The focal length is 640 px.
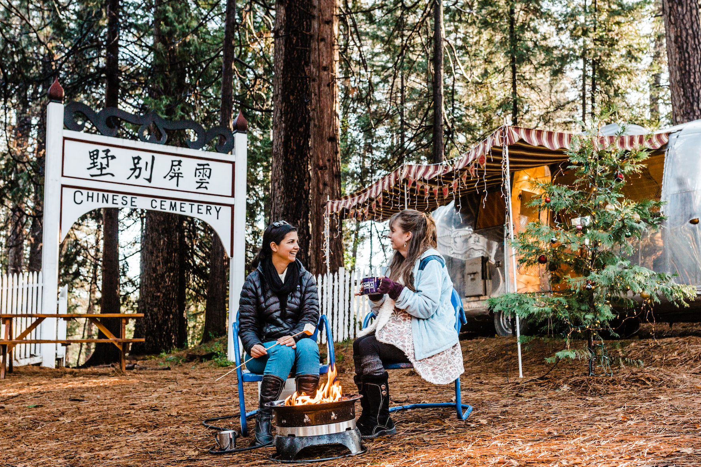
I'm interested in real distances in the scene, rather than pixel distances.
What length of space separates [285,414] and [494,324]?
6.37 m

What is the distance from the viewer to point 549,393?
18.0ft

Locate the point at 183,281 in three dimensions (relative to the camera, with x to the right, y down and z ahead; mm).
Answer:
(-3850, 1122, 14877)

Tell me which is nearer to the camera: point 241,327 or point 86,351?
point 241,327

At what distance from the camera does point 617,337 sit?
24.4 feet

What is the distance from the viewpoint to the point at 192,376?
8.38 metres

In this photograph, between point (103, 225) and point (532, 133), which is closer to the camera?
point (532, 133)

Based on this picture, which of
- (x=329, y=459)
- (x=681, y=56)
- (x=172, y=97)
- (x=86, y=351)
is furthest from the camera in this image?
(x=86, y=351)

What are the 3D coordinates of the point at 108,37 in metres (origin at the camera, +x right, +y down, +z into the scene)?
(-5.41, -4.37, 14.38)

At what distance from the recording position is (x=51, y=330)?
338 inches

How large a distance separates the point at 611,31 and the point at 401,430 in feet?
56.3

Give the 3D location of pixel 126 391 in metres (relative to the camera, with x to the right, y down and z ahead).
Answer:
(-2.40, 1.70, 6.88)

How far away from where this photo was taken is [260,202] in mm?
18556

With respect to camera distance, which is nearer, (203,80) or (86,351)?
(203,80)

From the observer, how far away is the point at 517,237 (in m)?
6.41

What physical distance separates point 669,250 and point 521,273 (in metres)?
1.87

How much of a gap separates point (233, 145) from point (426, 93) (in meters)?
9.87

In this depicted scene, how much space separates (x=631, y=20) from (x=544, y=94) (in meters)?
3.50

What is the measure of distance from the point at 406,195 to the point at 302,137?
79.7 inches

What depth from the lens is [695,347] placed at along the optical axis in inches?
263

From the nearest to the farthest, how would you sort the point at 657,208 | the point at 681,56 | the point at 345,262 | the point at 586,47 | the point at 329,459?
the point at 329,459
the point at 657,208
the point at 681,56
the point at 586,47
the point at 345,262

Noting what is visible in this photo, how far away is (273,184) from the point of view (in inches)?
384

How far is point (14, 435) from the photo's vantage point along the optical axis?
485 centimetres
